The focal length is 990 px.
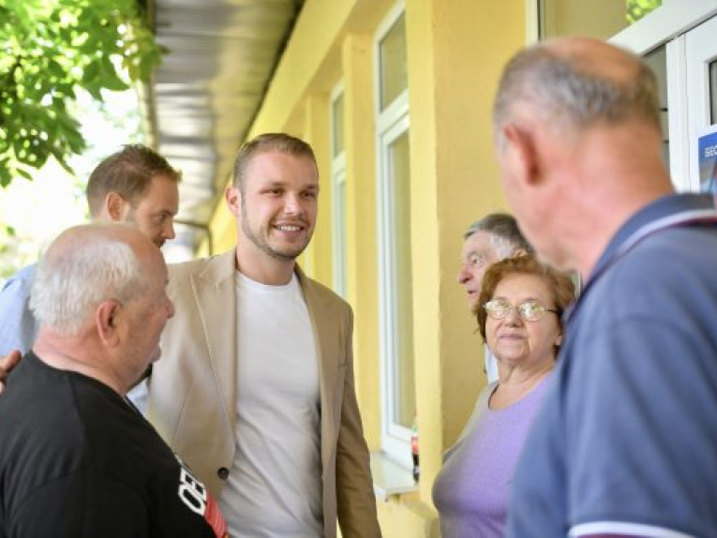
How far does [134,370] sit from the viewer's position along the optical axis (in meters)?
1.75

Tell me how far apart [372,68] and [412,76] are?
1.60m

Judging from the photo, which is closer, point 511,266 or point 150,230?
point 511,266

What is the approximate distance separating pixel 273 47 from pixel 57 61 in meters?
3.54

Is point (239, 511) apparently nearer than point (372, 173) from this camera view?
Yes

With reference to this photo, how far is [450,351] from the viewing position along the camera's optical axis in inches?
139

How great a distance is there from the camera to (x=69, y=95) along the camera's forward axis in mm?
4324

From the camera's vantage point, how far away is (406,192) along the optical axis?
202 inches

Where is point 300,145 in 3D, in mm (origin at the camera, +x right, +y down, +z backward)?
(-156, -331, -2650)

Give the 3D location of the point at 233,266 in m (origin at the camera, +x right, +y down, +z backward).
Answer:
(-0.33, -0.01, -2.59)

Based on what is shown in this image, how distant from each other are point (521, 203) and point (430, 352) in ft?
8.66

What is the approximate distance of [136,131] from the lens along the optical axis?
47.7ft

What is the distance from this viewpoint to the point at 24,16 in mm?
4753

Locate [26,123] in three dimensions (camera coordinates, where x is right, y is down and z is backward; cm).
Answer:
(-146, -64, -436)

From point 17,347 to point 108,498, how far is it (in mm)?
1069

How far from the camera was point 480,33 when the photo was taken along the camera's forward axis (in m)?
3.60

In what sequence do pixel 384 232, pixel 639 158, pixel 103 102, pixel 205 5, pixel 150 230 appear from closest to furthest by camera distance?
pixel 639 158 → pixel 150 230 → pixel 103 102 → pixel 384 232 → pixel 205 5

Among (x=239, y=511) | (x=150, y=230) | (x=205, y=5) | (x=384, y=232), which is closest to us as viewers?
(x=239, y=511)

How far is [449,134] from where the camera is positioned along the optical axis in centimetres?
355

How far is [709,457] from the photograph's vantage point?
0.84 metres

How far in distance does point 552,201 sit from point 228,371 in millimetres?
1556

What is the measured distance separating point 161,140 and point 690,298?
433 inches

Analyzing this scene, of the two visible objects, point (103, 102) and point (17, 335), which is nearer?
point (17, 335)
